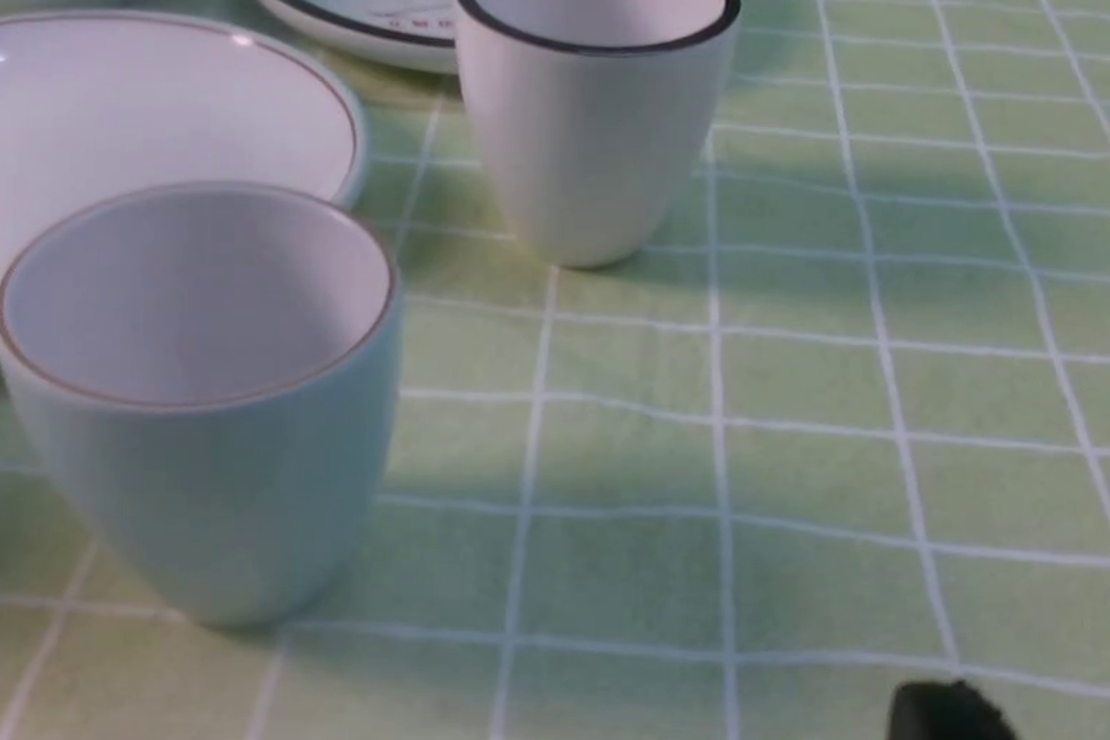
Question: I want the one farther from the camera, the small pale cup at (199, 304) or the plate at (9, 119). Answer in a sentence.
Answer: Comparing the plate at (9, 119) and the small pale cup at (199, 304), the more distant object is the plate.

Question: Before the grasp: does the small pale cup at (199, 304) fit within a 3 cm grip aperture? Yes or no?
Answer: no

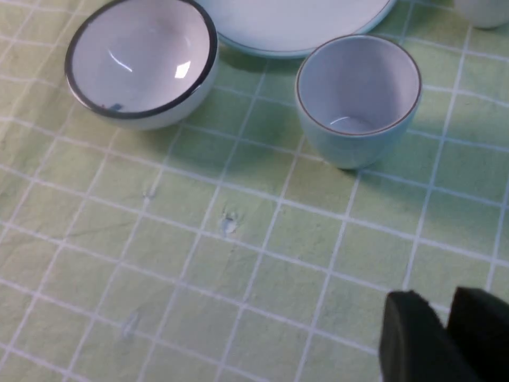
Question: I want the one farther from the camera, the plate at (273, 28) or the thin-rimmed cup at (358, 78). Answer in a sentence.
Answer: Comparing the thin-rimmed cup at (358, 78) and the plate at (273, 28), the more distant object is the plate.

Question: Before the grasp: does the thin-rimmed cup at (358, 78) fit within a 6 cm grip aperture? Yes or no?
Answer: no

